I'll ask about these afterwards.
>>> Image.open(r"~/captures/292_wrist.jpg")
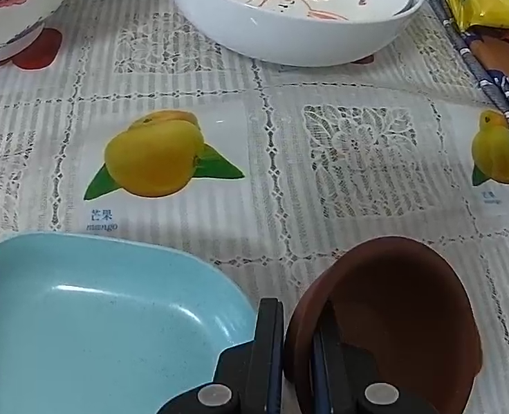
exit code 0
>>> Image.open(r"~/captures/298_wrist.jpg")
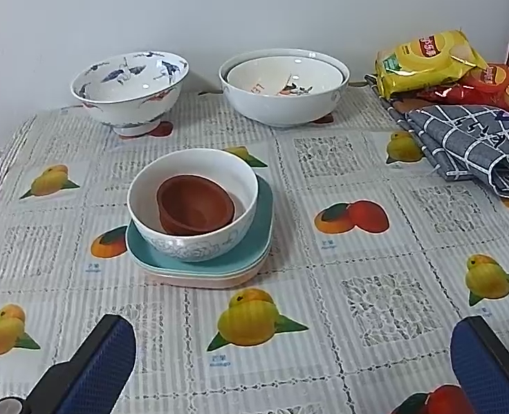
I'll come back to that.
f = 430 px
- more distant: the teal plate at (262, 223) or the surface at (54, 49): The surface at (54, 49)
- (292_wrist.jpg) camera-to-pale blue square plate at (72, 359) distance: 16.7 cm
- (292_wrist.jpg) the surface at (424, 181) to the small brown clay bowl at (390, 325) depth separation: 14.1 cm
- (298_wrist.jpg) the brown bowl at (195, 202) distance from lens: 40.0 cm
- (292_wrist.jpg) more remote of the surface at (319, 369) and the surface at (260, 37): The surface at (260, 37)
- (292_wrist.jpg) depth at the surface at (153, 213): 22.1 cm
